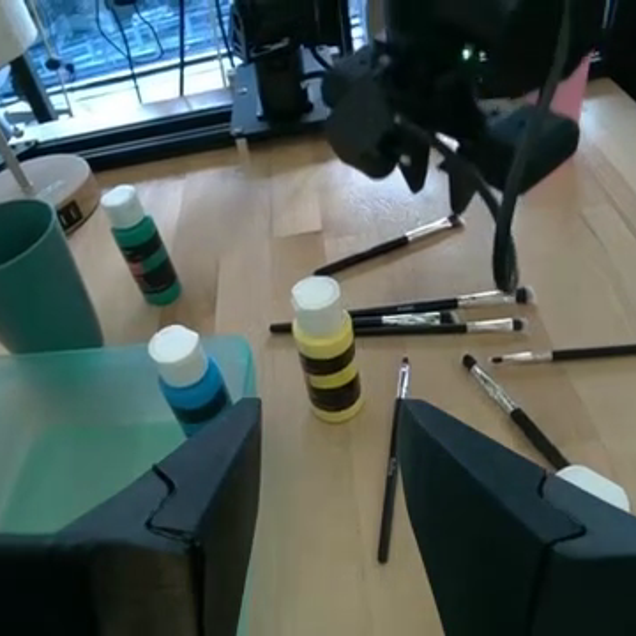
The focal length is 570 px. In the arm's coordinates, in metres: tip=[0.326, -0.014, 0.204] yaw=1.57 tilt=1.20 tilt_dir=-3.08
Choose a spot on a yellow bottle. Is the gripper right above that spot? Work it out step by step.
Yellow bottle: at (324, 325)
Going straight down, the gripper lands: below the picture
Error right in the picture ≈ -0.004 m
Error up in the picture ≈ 0.162 m
Picture right, in the arm's axes = (cos(yaw), sin(yaw)) = (cos(1.57), sin(1.57)) = (0.001, 1.000)
Picture up, in the arm's axes = (-sin(yaw), cos(yaw)) = (-1.000, 0.001)
Move = error right * picture right + error up * picture up = -0.004 * (0.001, 1.000) + 0.162 * (-1.000, 0.001) = (-0.162, -0.004) m
Target = tip + move = (0.326, -0.014) + (-0.162, -0.004) = (0.164, -0.018) m
Distance to move = sqrt((-0.162)^2 + (-0.004)^2) = 0.162 m
Lined up (within 0.02 m)? 0.162 >= 0.02, so no
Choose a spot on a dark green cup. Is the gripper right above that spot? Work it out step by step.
Dark green cup: at (20, 265)
Going straight down, the gripper lands: below the picture
Error right in the picture ≈ -0.184 m
Error up in the picture ≈ 0.217 m
Picture right, in the arm's axes = (cos(yaw), sin(yaw)) = (cos(1.57), sin(1.57)) = (0.001, 1.000)
Picture up, in the arm's axes = (-sin(yaw), cos(yaw)) = (-1.000, 0.001)
Move = error right * picture right + error up * picture up = -0.184 * (0.001, 1.000) + 0.217 * (-1.000, 0.001) = (-0.217, -0.184) m
Target = tip + move = (0.326, -0.014) + (-0.217, -0.184) = (0.109, -0.198) m
Distance to move = sqrt((-0.217)^2 + (-0.184)^2) = 0.285 m
Lined up (within 0.02 m)? 0.285 >= 0.02, so no
